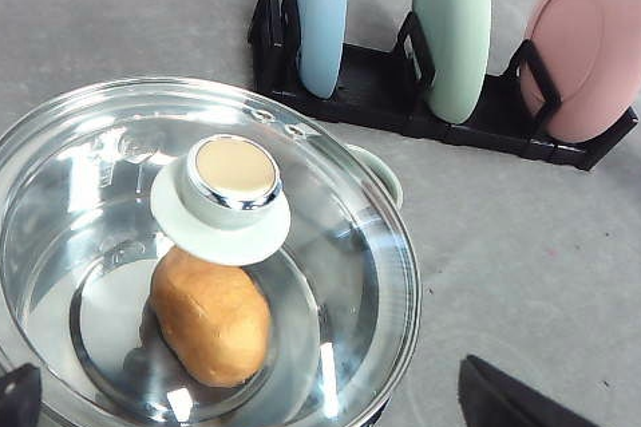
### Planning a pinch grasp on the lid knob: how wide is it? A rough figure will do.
6 centimetres

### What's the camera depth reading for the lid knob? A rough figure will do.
28 centimetres

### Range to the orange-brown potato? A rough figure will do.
35 centimetres

